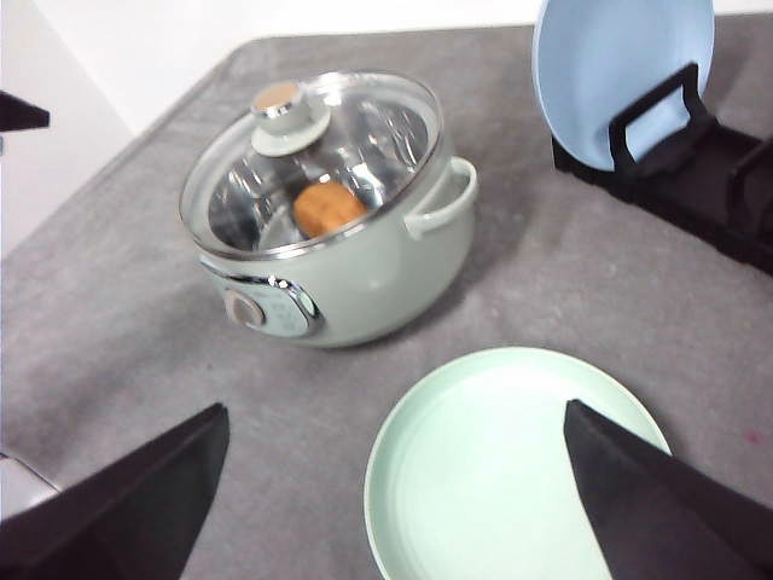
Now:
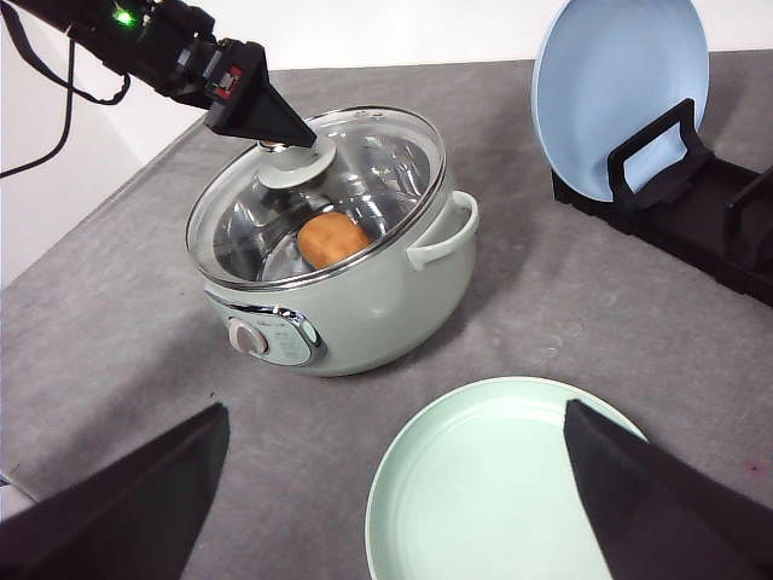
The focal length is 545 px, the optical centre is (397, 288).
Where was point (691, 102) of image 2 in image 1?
[695, 66]
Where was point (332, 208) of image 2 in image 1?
[329, 178]
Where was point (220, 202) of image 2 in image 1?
[214, 171]
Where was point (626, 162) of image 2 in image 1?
[628, 129]
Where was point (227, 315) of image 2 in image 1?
[224, 287]
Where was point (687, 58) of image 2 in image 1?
[691, 20]
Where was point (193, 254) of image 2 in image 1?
[188, 224]
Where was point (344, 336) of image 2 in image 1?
[342, 307]
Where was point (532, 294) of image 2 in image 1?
[531, 264]
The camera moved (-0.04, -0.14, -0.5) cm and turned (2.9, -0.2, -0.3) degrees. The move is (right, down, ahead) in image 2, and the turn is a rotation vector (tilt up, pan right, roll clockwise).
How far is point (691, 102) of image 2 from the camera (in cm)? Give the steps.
Same point in image 1: (695, 66)
Lens distortion: small
Without the rotation = (695, 66) rotated by (-2.9, 0.2, 0.3) degrees = (693, 99)
Disparity in y = 99 - 102 = -3 px, too small to triangulate
Depth by eye: about 50.3 cm
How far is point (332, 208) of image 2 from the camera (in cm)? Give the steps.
Same point in image 1: (329, 178)
Lens distortion: small
Without the rotation = (329, 178) rotated by (-2.9, 0.2, 0.3) degrees = (332, 206)
Disparity in y = 206 - 208 = -2 px, too small to triangulate
Depth by eye: about 56.5 cm
